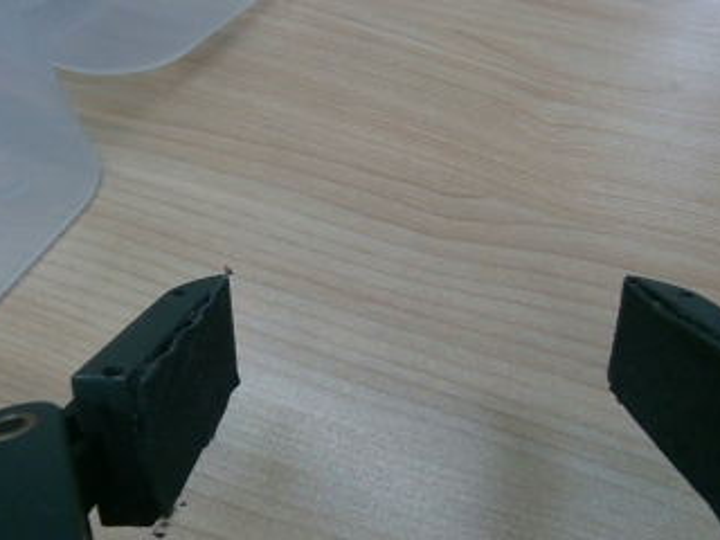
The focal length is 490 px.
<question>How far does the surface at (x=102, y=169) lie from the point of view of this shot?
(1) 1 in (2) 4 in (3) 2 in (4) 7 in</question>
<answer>(4) 7 in</answer>
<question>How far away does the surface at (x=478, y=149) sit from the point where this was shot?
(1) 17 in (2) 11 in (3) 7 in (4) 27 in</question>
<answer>(3) 7 in</answer>
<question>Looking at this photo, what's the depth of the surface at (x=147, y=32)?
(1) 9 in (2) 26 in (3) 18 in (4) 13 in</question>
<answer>(1) 9 in</answer>
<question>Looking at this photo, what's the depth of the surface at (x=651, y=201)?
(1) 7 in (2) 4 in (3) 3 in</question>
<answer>(1) 7 in</answer>
